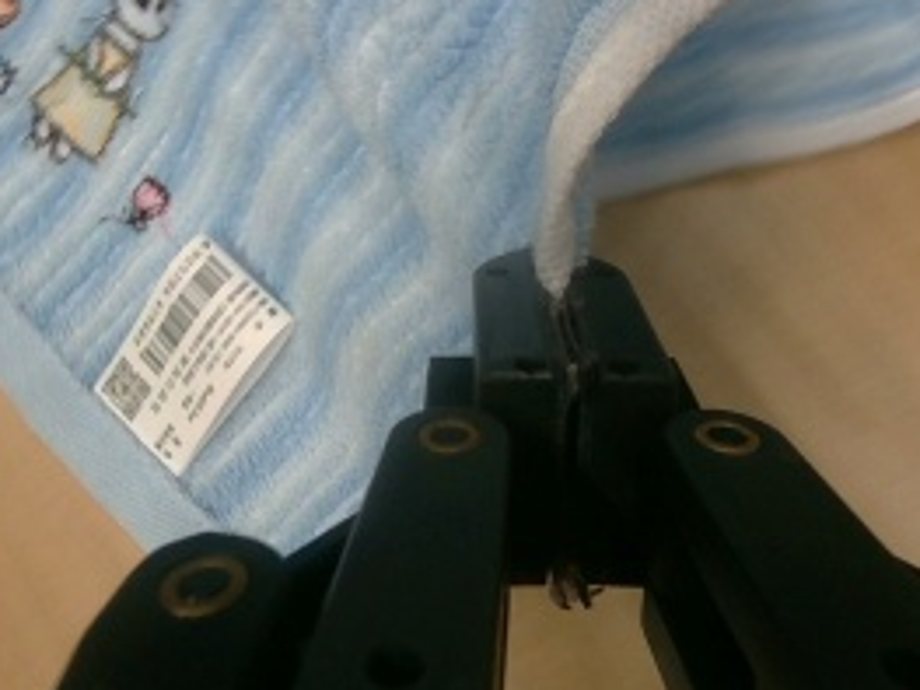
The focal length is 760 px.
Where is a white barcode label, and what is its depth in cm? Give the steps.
Position in the image: (201, 348)
Edges: (130, 426), (250, 275)
Apparent span = sqrt((250 - 130)^2 + (426 - 275)^2) = 193 px
True span: about 3.9 cm
Depth = focal length * true span / apparent span = 760 * 3.9 / 193 = 15.4 cm
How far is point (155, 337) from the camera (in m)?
0.16
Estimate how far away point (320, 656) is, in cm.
5.0
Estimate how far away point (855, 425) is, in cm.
15.0
